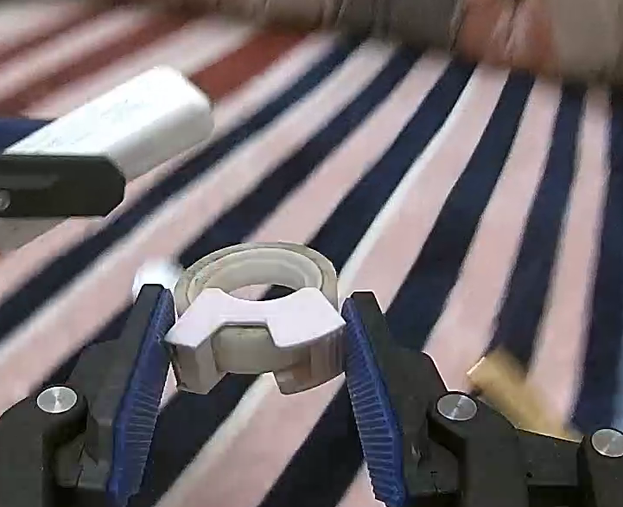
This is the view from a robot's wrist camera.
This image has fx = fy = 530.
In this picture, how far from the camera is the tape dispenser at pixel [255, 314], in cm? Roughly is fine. ~12 centimeters
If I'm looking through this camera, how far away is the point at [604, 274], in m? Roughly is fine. ~0.35 meters
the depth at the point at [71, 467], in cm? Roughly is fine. ~7 centimeters
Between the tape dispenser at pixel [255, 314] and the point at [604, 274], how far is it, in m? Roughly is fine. ~0.33 meters
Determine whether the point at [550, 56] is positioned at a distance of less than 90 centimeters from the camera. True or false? true
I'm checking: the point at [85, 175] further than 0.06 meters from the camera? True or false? true
